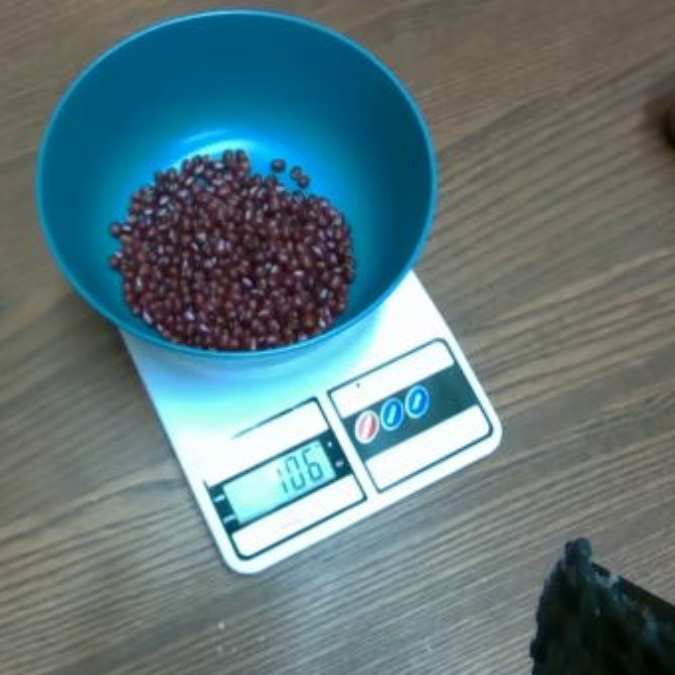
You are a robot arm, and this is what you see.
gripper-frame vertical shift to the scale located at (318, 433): down by 10.1 cm
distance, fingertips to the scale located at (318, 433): 22.6 cm
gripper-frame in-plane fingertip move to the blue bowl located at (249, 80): right by 0.2 cm, up by 5.5 cm
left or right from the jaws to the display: right
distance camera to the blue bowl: 32.3 cm
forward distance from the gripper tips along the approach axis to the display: 18.7 cm
